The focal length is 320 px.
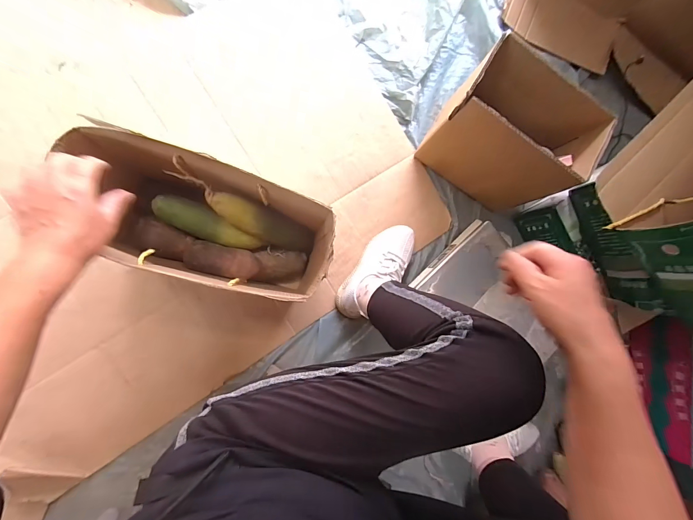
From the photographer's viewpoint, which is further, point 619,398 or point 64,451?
point 64,451

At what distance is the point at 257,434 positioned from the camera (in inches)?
13.64

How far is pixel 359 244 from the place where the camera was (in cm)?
75.0

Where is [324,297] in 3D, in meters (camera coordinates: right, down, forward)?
(-0.050, 0.086, 0.725)

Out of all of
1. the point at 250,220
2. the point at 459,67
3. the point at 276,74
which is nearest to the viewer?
the point at 250,220

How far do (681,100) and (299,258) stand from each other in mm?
786

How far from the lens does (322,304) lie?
724 mm

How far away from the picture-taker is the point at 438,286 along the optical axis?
70.6 centimetres

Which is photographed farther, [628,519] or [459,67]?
[459,67]

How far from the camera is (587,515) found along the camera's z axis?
26.1cm

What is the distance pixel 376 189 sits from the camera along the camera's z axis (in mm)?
762

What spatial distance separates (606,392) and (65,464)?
0.875 metres

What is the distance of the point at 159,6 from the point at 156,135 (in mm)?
276

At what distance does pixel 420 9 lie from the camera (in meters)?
0.779

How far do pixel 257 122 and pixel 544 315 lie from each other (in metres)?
0.682

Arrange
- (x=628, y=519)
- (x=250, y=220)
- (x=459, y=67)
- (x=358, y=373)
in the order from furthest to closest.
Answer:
(x=459, y=67), (x=250, y=220), (x=358, y=373), (x=628, y=519)

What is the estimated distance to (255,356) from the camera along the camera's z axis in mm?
695

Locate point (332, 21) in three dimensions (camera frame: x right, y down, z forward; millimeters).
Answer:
(-34, -566, 761)

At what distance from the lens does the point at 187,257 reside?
1.908ft

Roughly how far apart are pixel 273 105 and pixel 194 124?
0.180m

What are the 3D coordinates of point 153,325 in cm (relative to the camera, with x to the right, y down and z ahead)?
(-39.9, 13.5, 66.5)

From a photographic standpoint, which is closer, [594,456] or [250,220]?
[594,456]

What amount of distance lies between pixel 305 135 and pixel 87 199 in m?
0.492
